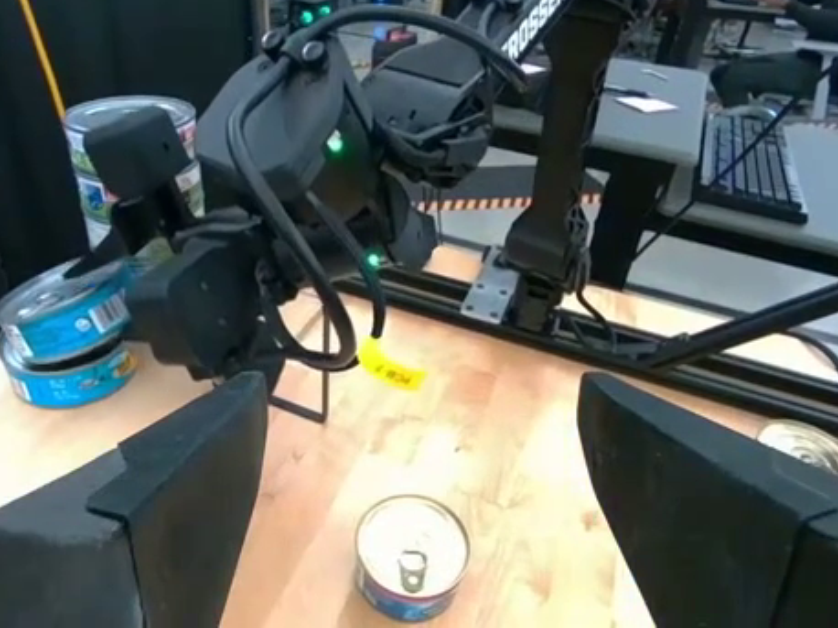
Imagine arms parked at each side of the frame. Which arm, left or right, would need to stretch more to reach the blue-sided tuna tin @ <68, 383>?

right

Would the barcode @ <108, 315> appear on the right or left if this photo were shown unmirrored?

left

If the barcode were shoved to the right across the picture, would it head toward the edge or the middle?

the middle

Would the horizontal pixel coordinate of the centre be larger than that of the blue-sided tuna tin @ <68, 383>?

yes

